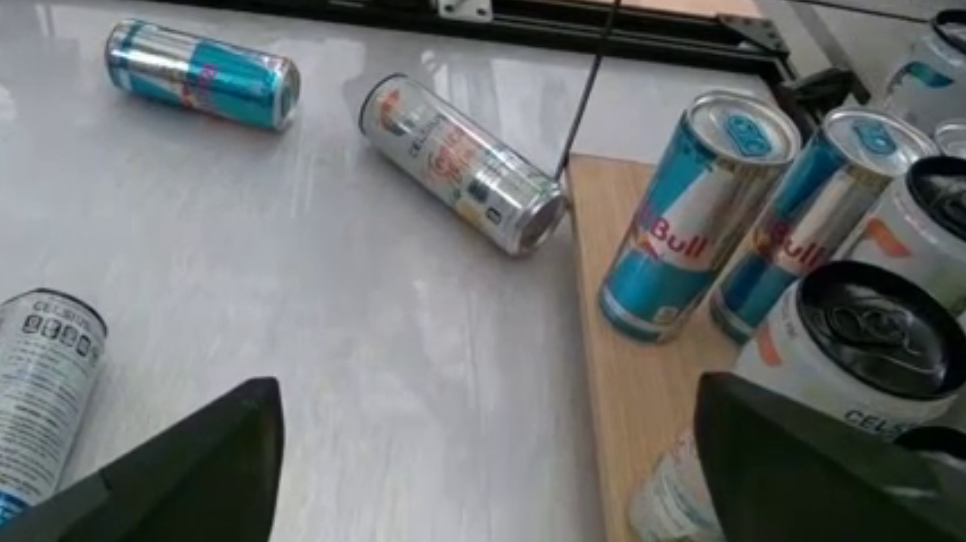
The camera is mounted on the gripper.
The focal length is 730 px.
> Suppose someone exchanges the positions of the blue Red Bull can @ <731, 150> and the white can @ <958, 230>; where would the blue Red Bull can @ <731, 150> sit relative to the white can @ <958, 230> in the photo, right or left?
Right.
> If you sort the blue Red Bull can @ <731, 150> and the white can @ <958, 230> by x ascending, which is at index 0, the blue Red Bull can @ <731, 150> or the white can @ <958, 230>?
The blue Red Bull can.
